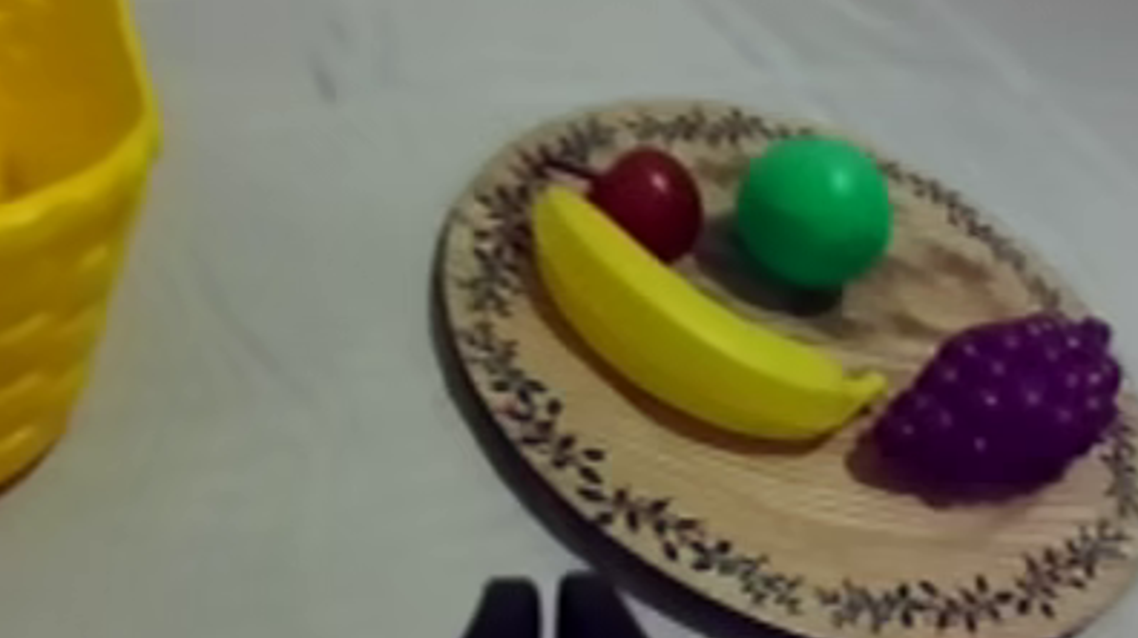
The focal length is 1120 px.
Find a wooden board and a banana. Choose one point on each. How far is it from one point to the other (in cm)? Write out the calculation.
Wooden board: pixel (886, 573), depth ≈ 36.7 cm
Banana: pixel (745, 377), depth ≈ 38.7 cm
Offset in the image plane ≈ 8.2 cm
Depth offset = 38.7 − 36.7 = 2.0 cm
Total distance = √(offset in the image plane² + depth offset²) = √(8.2² + 2.0²) = 8.4 cm
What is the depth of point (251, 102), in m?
0.495
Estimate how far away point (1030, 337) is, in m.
0.402
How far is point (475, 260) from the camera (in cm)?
43.2
